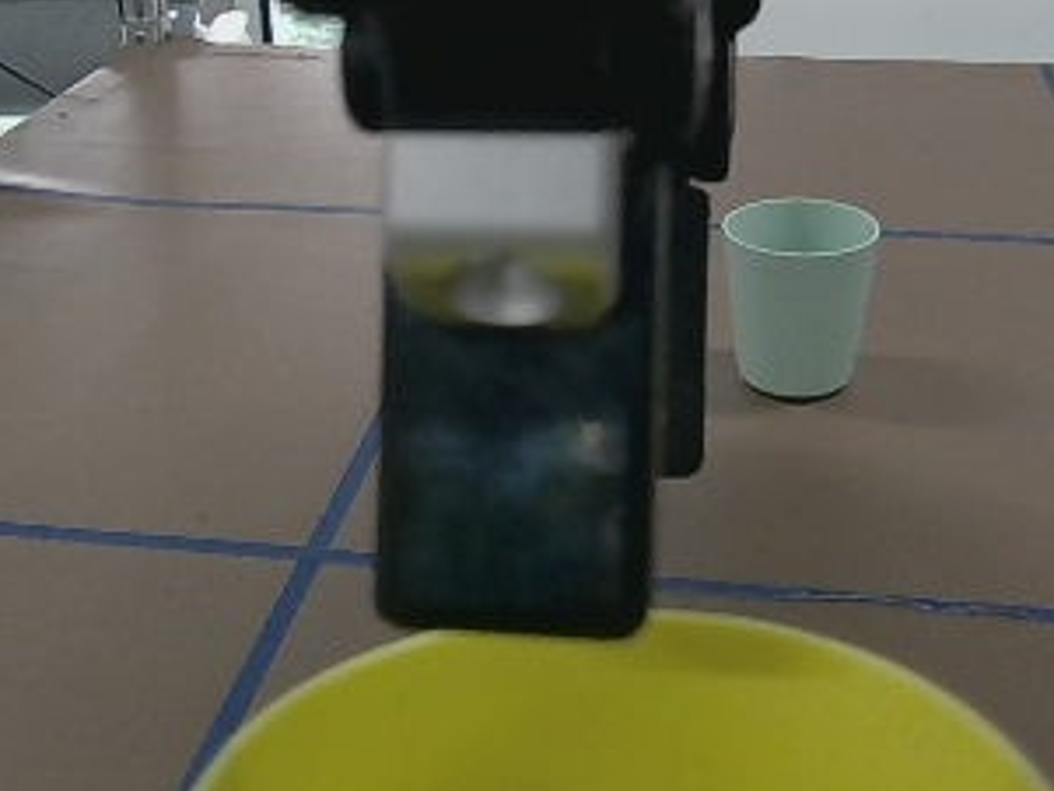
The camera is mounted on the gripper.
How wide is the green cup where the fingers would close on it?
0.066 metres.
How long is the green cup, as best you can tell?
0.105 metres.
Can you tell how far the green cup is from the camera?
0.778 metres.
